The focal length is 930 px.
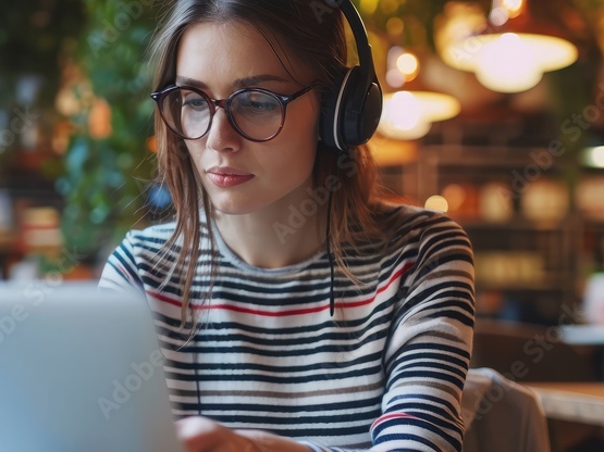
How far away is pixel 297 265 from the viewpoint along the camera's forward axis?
1140 millimetres

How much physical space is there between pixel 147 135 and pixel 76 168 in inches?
13.9

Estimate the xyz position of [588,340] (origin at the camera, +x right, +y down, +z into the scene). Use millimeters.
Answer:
(1305, 524, 4291)

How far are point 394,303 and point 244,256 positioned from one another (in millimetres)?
203

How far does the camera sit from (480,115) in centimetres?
630

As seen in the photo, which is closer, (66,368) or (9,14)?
(66,368)

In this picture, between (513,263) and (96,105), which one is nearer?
(96,105)

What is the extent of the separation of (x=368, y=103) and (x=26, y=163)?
5222mm

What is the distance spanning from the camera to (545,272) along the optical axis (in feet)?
23.1

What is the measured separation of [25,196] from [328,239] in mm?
5250

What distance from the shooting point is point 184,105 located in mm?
1066

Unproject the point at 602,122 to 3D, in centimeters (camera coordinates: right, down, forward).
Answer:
(218, -76, 684)

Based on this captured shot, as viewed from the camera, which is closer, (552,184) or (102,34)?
(102,34)

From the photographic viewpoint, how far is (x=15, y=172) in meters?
5.98

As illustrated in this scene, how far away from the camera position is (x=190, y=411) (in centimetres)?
111

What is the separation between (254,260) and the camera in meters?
1.16

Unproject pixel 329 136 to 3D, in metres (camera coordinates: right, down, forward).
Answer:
(0.03, -0.10, 1.08)

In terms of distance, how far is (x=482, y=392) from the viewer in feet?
3.61

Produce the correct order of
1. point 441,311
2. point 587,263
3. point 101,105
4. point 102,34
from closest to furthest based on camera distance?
point 441,311 < point 102,34 < point 101,105 < point 587,263

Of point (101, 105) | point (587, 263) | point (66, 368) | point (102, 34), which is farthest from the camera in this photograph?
point (587, 263)

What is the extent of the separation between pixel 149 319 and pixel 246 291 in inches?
21.3

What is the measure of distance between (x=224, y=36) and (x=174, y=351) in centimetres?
38

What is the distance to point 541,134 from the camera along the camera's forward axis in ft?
22.9
